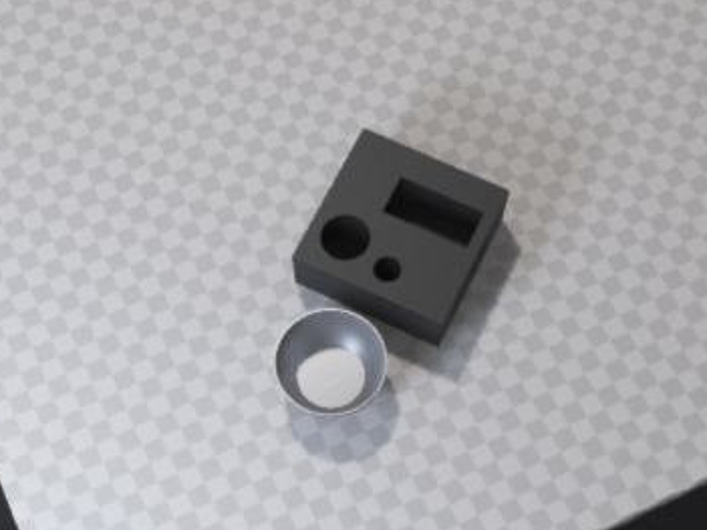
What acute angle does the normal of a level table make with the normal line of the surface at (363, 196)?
roughly 0 degrees
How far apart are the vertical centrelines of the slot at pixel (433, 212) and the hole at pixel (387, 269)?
roughly 2.7in
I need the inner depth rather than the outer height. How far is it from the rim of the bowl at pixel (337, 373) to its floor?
roughly 1.5in
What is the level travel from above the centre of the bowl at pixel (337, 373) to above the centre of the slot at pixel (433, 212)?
roughly 6.4in
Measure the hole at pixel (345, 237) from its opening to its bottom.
roughly 1.8in
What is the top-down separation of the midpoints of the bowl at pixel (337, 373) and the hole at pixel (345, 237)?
roughly 4.4in
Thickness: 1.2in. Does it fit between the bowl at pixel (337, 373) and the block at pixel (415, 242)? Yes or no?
no
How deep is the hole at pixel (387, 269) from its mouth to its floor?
roughly 1.8in
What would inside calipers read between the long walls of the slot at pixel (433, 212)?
roughly 1.5in
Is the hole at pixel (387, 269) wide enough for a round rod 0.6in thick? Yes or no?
yes
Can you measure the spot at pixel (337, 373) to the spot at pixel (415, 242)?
roughly 5.2in
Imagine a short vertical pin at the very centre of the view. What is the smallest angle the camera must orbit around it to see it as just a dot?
roughly 24 degrees
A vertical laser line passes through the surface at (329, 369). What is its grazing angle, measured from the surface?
roughly 90 degrees
